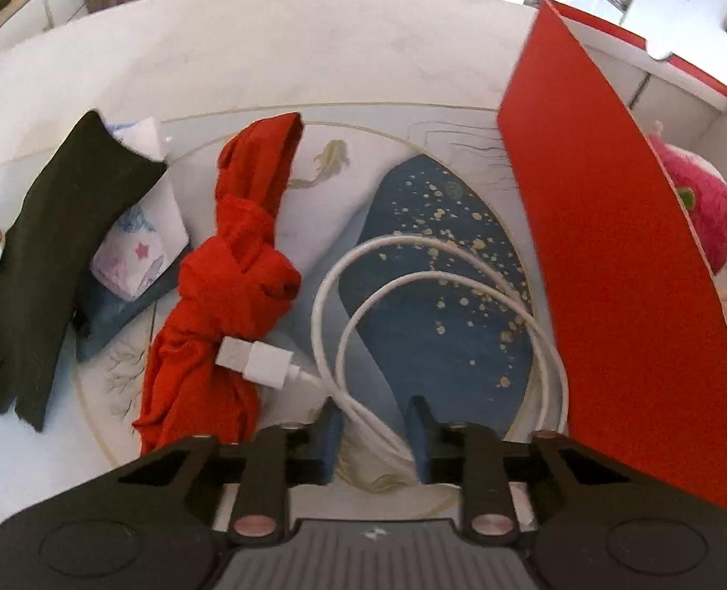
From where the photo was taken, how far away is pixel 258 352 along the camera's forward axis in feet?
0.459

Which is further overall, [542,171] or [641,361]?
[542,171]

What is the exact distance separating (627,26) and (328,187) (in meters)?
2.582

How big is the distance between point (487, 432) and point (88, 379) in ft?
0.590

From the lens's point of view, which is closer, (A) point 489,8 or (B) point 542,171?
(B) point 542,171

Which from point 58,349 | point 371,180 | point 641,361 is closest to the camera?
point 641,361

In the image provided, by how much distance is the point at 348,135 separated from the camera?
0.807ft

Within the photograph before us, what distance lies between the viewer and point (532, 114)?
0.669 feet

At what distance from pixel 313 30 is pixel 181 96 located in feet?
0.462

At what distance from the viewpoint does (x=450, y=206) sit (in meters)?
0.226

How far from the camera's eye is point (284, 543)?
0.054m

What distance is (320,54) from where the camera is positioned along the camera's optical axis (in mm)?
292

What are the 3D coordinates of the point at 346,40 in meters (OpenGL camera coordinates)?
(-0.017, 0.227, -0.307)

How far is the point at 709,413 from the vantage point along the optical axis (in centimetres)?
8.6

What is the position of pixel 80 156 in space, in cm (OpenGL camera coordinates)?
(-15.4, 7.6, -17.0)

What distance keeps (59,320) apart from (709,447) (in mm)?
257

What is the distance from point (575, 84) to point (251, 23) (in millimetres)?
311

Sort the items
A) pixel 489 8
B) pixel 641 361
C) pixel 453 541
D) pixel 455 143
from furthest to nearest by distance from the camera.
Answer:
pixel 489 8 → pixel 455 143 → pixel 641 361 → pixel 453 541

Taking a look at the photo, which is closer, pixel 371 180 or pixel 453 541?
pixel 453 541

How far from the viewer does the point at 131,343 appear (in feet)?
0.566

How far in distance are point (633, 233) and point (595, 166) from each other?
1.53 inches

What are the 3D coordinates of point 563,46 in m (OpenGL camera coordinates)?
(0.100, 0.128, -0.158)

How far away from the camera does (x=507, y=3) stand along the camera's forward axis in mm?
405
